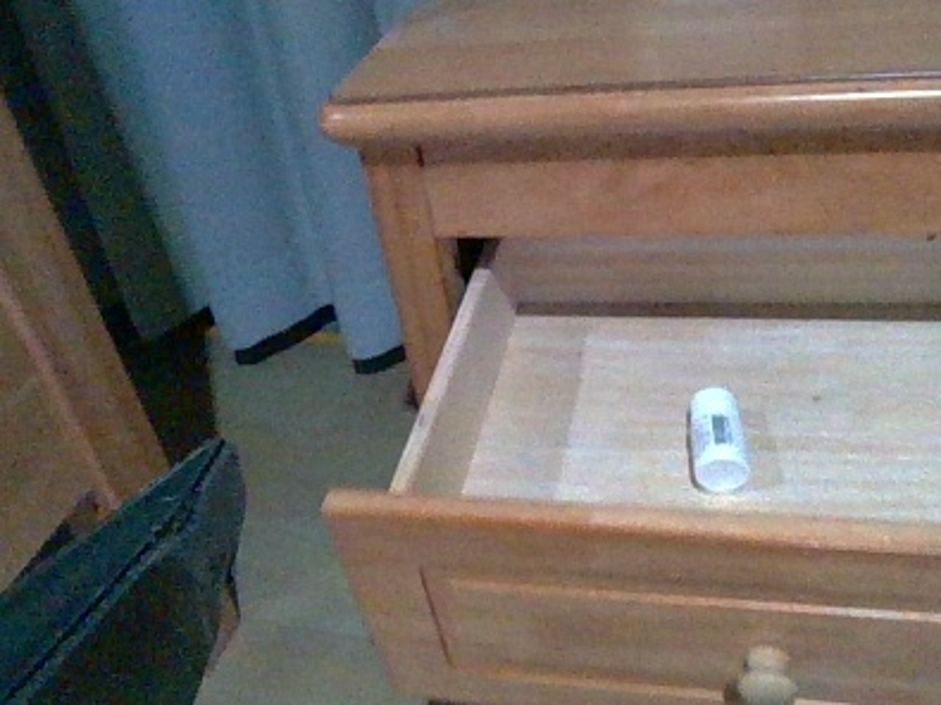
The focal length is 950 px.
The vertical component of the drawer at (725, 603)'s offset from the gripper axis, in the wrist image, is 23.7 centimetres down.
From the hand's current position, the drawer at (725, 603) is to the right.
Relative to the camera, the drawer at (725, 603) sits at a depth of 38.6 centimetres.
